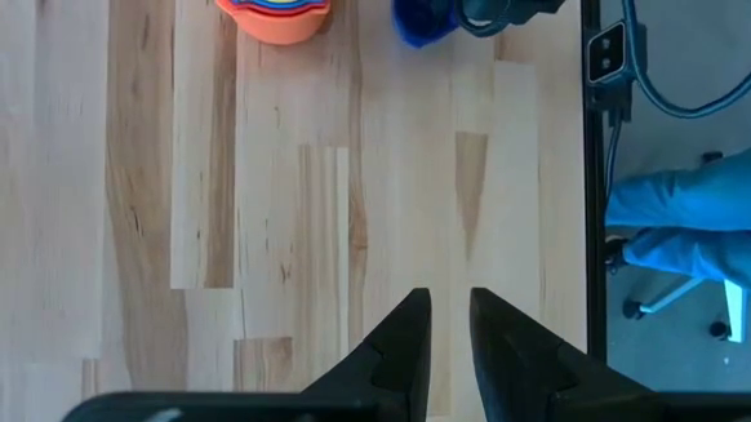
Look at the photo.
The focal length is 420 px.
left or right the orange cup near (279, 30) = left
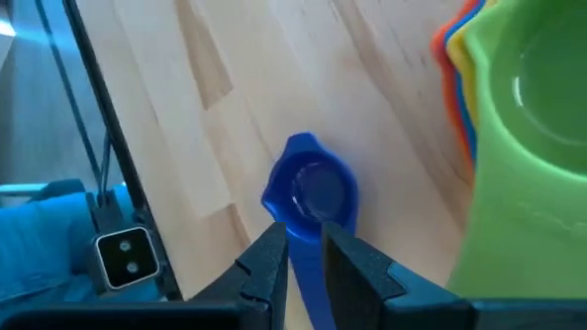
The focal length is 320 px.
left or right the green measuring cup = right
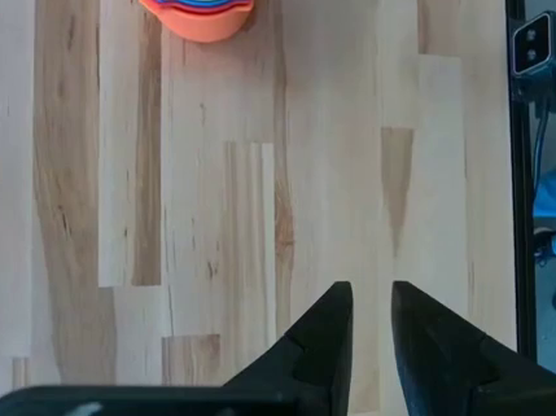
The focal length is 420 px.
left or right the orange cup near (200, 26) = left
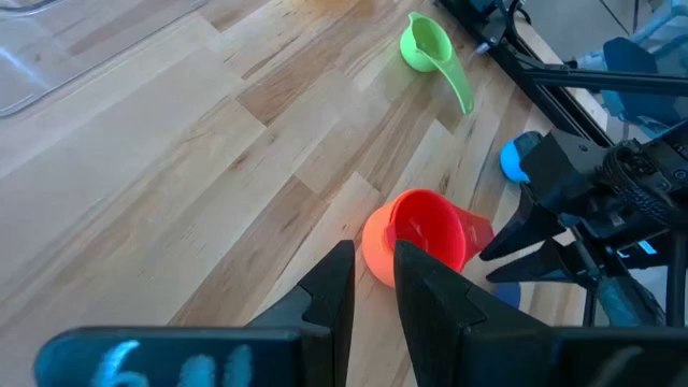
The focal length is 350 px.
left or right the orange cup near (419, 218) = right
